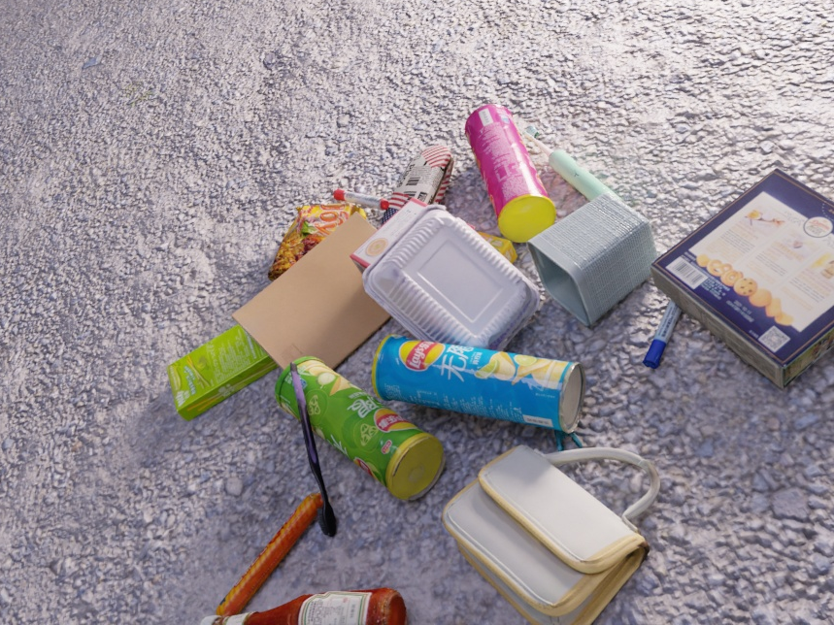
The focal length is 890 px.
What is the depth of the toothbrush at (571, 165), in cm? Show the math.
Edge pixels: (526, 125), (618, 201)
True size across the view: about 15.2 cm
Size in pixels = sqrt((618 - 526)^2 + (201 - 125)^2) = 119 px
Depth = focal length * true size / size in pixels = 890 * 15.2 / 119 = 113.7 cm
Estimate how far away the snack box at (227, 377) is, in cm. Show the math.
Edge pixels: (174, 404), (263, 348)
True size across the view: about 13.2 cm
Size in pixels = sqrt((263 - 174)^2 + (404 - 348)^2) = 105 px
Depth = focal length * true size / size in pixels = 890 * 13.2 / 105 = 111.9 cm
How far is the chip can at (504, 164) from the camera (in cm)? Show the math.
Edge pixels: (475, 109), (535, 236)
True size across the view: about 17.9 cm
Size in pixels = sqrt((535 - 475)^2 + (236 - 109)^2) = 140 px
Depth = focal length * true size / size in pixels = 890 * 17.9 / 140 = 113.8 cm
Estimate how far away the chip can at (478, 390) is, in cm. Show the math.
Edge pixels: (373, 360), (583, 398)
True size across the view: about 21.7 cm
Size in pixels = sqrt((583 - 373)^2 + (398 - 360)^2) = 213 px
Depth = focal length * true size / size in pixels = 890 * 21.7 / 213 = 90.7 cm
